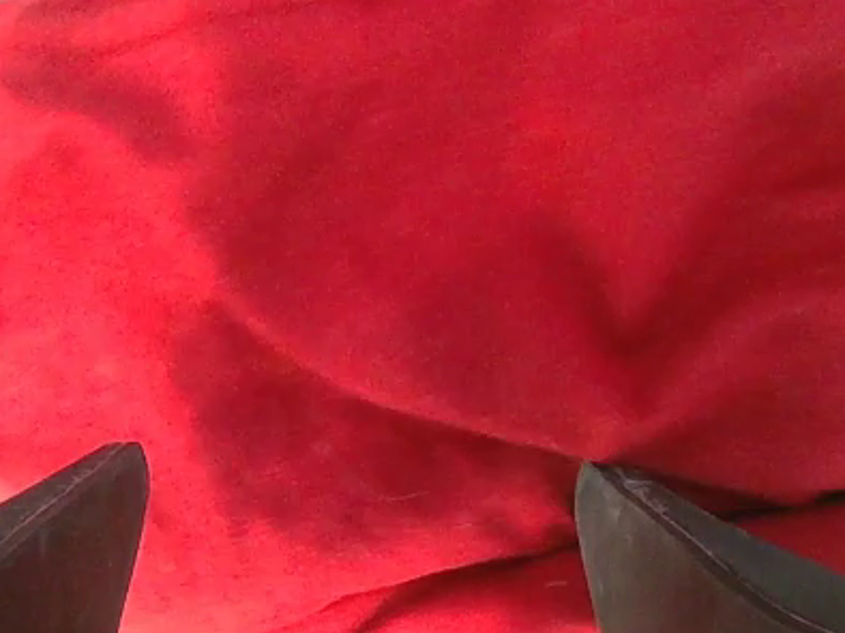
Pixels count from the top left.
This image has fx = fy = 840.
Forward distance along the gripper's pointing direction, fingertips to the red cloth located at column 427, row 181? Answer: 3.7 centimetres
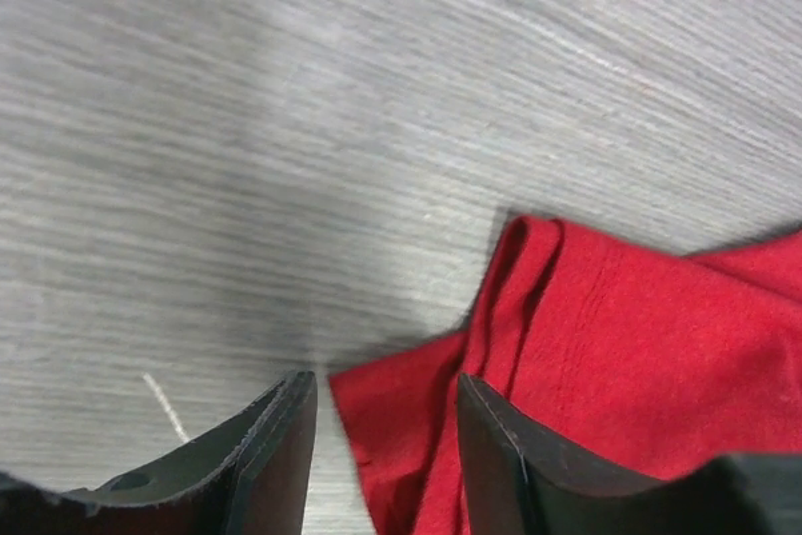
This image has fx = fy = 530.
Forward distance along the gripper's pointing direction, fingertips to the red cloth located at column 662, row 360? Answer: 2.7 centimetres
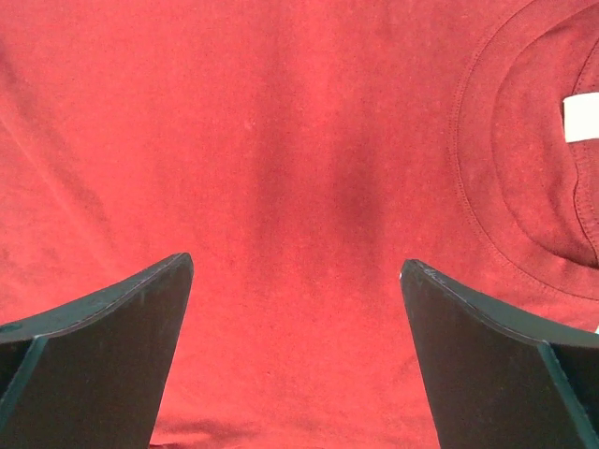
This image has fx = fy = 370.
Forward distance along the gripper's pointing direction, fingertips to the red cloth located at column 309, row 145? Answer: 11.3 centimetres
